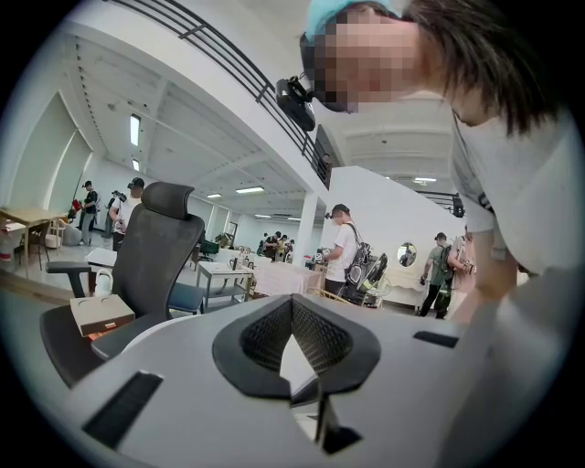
How far away does the point at 243,184 sit from the point where this was shot?
=> 3.94 m.
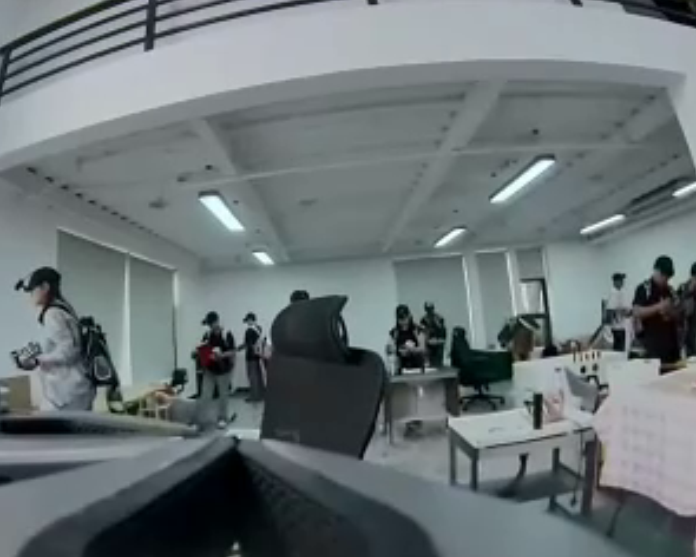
How far away does the point at 406,135 sit from the point where this was shot?
=> 2.95 m.
